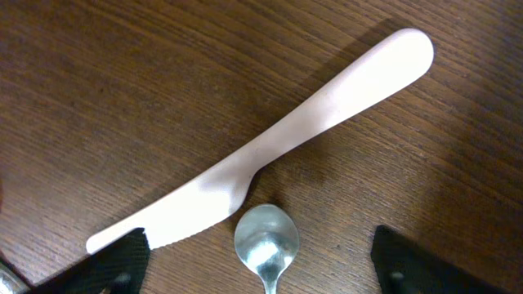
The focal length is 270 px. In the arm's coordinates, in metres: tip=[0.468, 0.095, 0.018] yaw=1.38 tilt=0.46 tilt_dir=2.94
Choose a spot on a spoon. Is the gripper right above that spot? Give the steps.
Spoon: pixel (265, 233)
Going straight down, the gripper lands at: (260, 230)
Error right in the picture ≈ 0.002 m
Error up in the picture ≈ -0.002 m
Picture right, in the arm's axes = (cos(yaw), sin(yaw)) = (cos(1.38), sin(1.38)) = (0.190, 0.982)
Picture up, in the arm's axes = (-sin(yaw), cos(yaw)) = (-0.982, 0.190)
Move = error right × picture right + error up × picture up = 0.002 × (0.190, 0.982) + (-0.002) × (-0.982, 0.190) = (0.002, 0.002) m
Target = tip + move = (0.468, 0.095) + (0.002, 0.002) = (0.470, 0.097) m
Distance to move = √(0.002² + 0.002²) = 0.003 m
Lined up (within 0.02 m)? 0.003 < 0.02, so yes
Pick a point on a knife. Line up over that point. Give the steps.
Knife: pixel (393, 64)
Going straight down, the gripper lands at: (260, 230)
Error right in the picture ≈ 0.059 m
Error up in the picture ≈ 0.071 m
Picture right, in the arm's axes = (cos(yaw), sin(yaw)) = (cos(1.38), sin(1.38)) = (0.190, 0.982)
Picture up, in the arm's axes = (-sin(yaw), cos(yaw)) = (-0.982, 0.190)
Move = error right × picture right + error up × picture up = 0.059 × (0.190, 0.982) + 0.071 × (-0.982, 0.190) = (-0.059, 0.071) m
Target = tip + move = (0.468, 0.095) + (-0.059, 0.071) = (0.409, 0.166) m
Distance to move = √((-0.059)² + 0.071²) = 0.092 m
Already lined up (within 0.02 m)? 0.092 ≥ 0.02, so no
